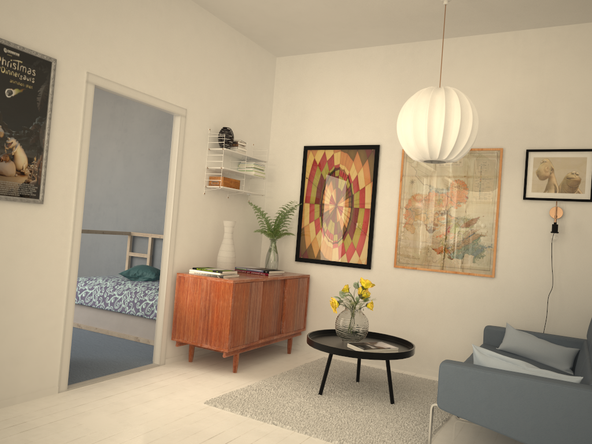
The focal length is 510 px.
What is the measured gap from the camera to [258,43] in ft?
16.1

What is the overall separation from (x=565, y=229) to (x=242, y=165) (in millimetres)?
2746

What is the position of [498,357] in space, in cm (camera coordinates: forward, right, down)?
(258, 102, 70)

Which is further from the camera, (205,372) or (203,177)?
(203,177)

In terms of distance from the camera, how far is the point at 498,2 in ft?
12.2

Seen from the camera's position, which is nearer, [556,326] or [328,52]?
[556,326]

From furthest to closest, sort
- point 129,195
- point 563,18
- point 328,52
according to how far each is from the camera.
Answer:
point 129,195
point 328,52
point 563,18

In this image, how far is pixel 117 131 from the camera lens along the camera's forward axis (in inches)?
249

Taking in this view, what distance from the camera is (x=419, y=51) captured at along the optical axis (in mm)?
4558

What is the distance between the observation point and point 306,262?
4960 mm

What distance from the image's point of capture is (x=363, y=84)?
4790 millimetres

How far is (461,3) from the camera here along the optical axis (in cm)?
379

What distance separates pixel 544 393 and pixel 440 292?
1.98 m

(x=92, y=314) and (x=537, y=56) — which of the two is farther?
(x=92, y=314)

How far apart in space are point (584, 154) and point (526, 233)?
723mm

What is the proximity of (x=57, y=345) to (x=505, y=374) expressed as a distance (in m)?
2.59

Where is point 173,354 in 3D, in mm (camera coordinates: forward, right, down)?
(4136, -986, 1096)

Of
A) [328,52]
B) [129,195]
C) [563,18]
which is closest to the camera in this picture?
[563,18]

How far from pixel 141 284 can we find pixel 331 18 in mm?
2987

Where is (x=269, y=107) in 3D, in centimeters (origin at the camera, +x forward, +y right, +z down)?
(519, -27, -112)

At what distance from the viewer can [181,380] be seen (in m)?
3.67

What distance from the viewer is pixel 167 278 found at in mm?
4009

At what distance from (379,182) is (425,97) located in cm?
137
